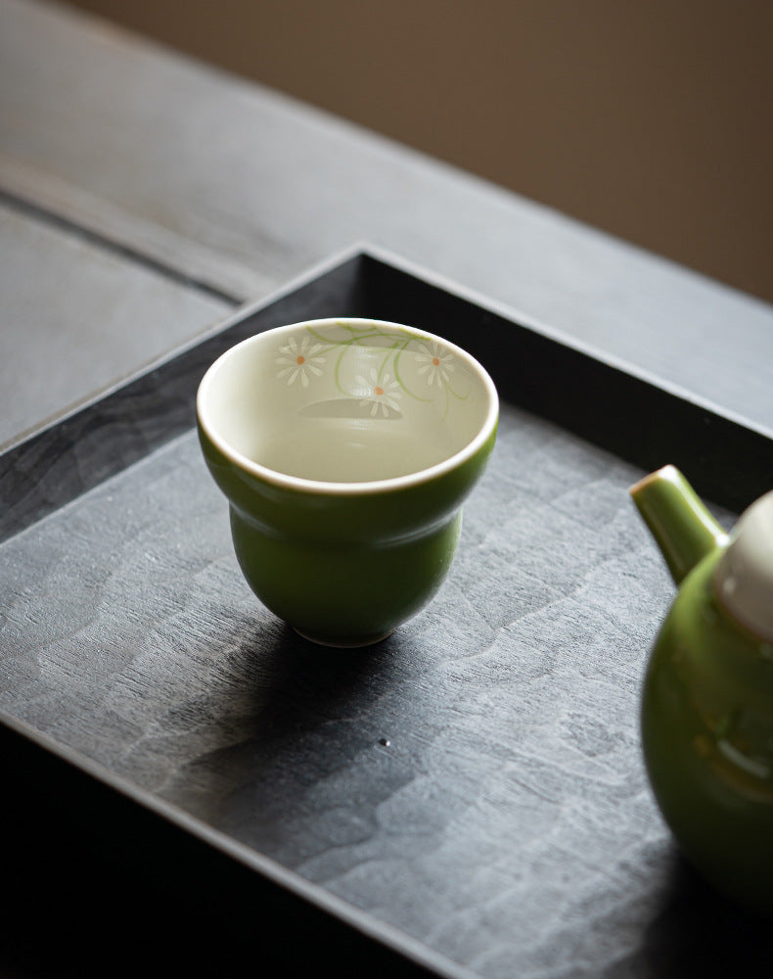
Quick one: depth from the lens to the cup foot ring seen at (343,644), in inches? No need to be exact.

About 18 in

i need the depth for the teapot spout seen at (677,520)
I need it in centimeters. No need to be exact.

About 40 cm

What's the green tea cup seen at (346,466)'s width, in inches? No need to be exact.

About 3 in

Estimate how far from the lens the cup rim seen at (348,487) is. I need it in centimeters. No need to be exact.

About 40 cm

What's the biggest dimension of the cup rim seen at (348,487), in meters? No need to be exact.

About 0.07 m

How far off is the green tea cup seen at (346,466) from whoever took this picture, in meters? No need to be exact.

About 0.47 m

